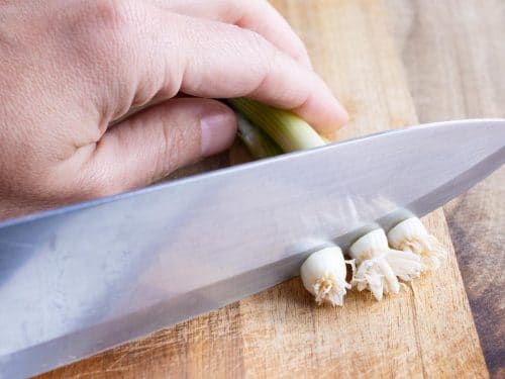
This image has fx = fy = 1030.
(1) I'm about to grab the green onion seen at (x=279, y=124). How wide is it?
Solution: Around 1.1 centimetres across.
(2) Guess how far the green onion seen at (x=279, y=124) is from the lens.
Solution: Maybe 35.5 centimetres.
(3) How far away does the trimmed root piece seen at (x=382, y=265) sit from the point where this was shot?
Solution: Around 32.8 centimetres.
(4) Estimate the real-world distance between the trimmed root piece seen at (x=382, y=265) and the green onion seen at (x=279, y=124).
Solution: 6.2 centimetres or so.
